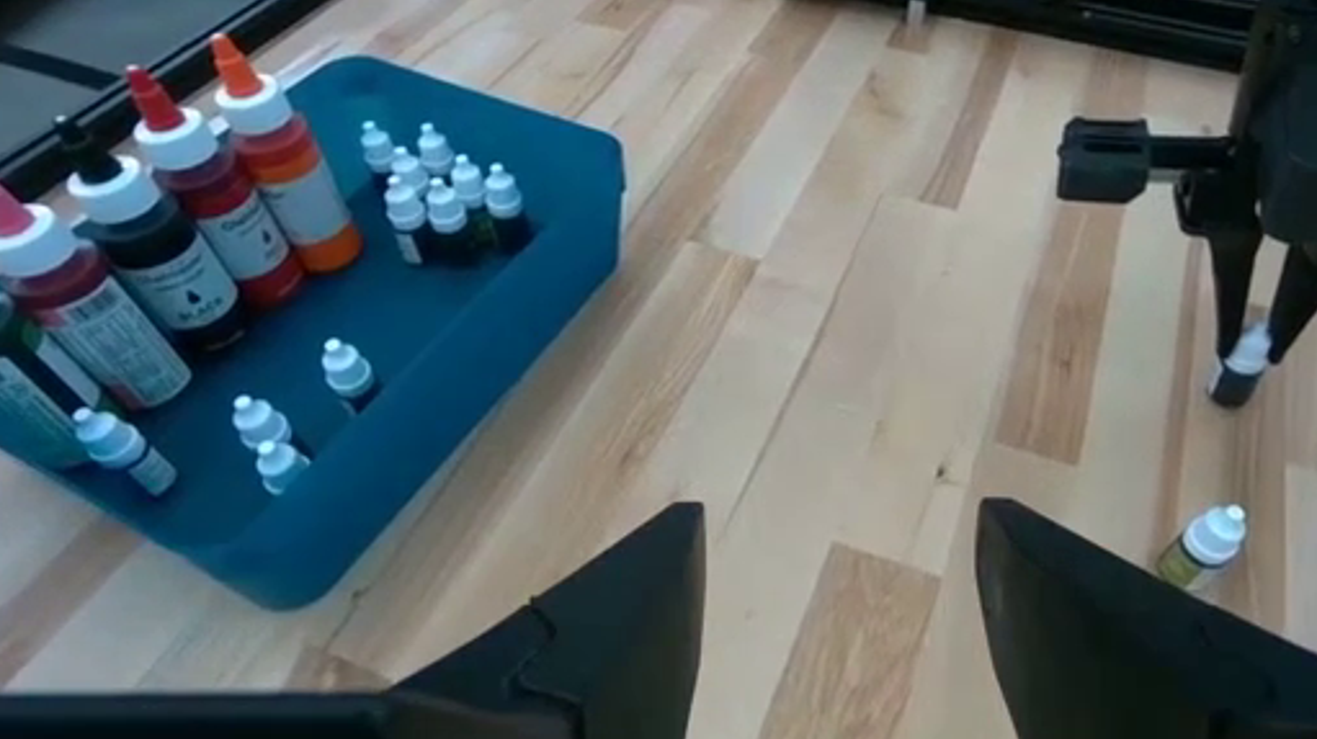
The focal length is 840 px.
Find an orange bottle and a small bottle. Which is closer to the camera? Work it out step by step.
Orange bottle: at (277, 145), depth ≈ 38.0 cm
Small bottle: at (114, 444), depth ≈ 32.6 cm
Comparison: 32.6 < 38.0
Closer: small bottle
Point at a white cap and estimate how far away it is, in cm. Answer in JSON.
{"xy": [349, 374], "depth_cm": 35.1}
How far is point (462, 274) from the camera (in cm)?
44.1
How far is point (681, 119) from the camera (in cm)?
53.2
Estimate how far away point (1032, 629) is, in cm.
8.6
